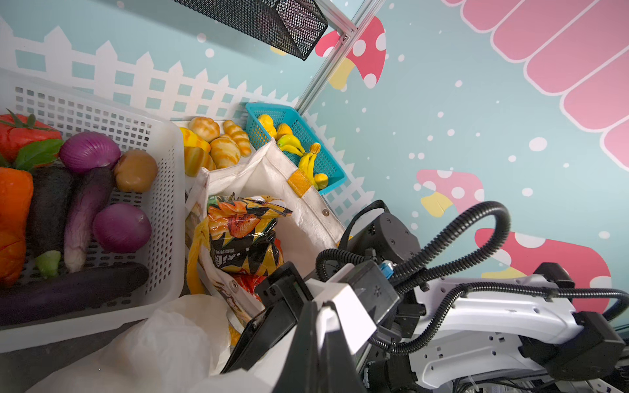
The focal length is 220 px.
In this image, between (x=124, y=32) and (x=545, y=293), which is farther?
(x=124, y=32)

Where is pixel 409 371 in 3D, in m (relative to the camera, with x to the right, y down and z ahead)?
(0.174, 0.327, 0.422)

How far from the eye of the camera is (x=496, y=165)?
0.57 m

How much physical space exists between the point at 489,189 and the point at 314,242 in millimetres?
505

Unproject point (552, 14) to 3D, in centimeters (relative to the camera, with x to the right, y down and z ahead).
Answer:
(51.4, -36.1, 48.1)

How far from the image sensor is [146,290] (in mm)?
340

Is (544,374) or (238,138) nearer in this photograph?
(544,374)

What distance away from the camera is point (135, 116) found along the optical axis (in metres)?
0.41

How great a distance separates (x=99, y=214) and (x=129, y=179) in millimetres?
80

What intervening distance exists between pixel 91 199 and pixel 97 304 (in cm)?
14.7

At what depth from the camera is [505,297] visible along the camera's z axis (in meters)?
0.27

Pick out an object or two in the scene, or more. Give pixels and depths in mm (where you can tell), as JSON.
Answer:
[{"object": "yellow-and-dark snack packet", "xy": [245, 234], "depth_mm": 341}, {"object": "red crisp packet", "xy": [248, 282]}]

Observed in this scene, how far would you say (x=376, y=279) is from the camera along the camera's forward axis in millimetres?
139

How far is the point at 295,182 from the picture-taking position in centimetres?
39.6

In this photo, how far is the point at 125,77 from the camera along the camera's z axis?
0.46 meters

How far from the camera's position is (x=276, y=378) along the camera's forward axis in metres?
0.14

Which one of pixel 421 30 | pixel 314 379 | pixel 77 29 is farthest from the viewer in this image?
pixel 421 30

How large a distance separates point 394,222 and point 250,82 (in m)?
0.61
